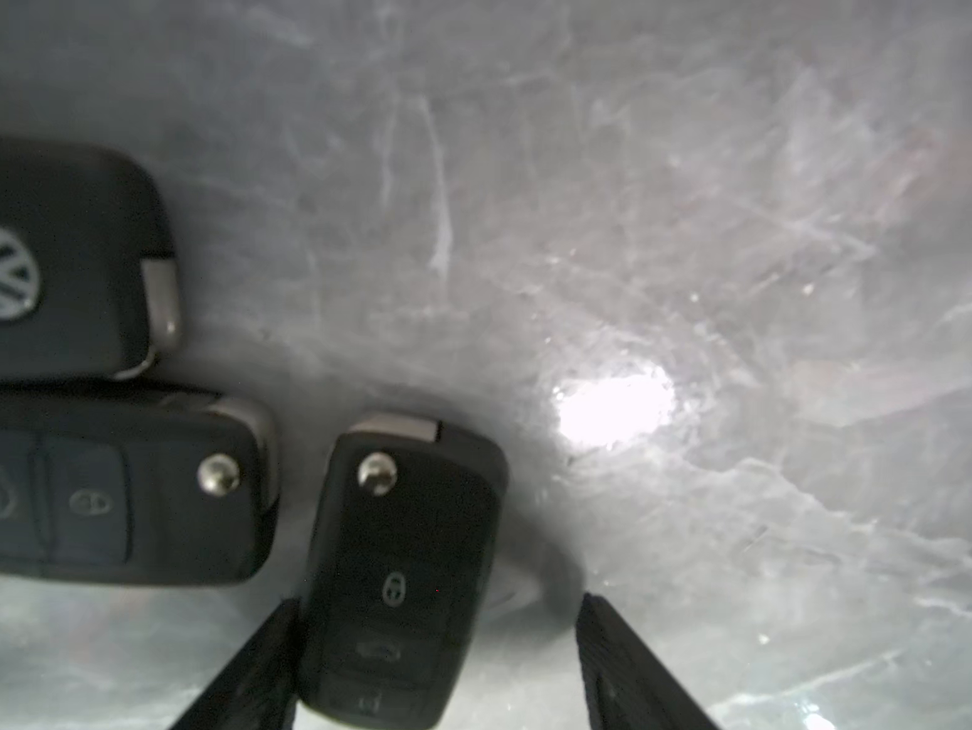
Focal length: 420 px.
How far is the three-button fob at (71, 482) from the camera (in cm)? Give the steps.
Real size ≈ 3.0 cm
Opposite edges: (68, 579), (75, 391)
Size in the image = √((75 − 68)² + (579 − 391)²) = 188 px
Depth = focal length × real size ÷ size in the image = 420 × 3.0 ÷ 188 = 6.7 cm
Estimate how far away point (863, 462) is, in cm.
9.0
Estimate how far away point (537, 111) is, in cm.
7.0
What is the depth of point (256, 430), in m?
0.07
